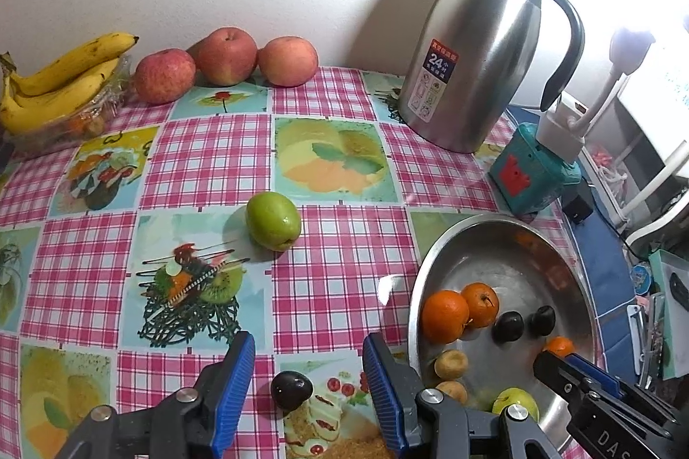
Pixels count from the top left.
The green fruit near (x=272, y=215), as compared with the steel jug, is found further to the left in the image.
The side of the image the green fruit near (x=272, y=215) must move toward to reach the teal box near (x=531, y=177) is the right.
direction to move the steel bowl near (x=495, y=250) to reach the green fruit near (x=272, y=215), left or right: left
The green fruit near (x=272, y=215) is the target; the vertical direction the steel jug needs to travel in the image is down.
In image terms, the vertical direction the steel bowl near (x=495, y=250) must move to reach the teal box near (x=531, y=177) is up.
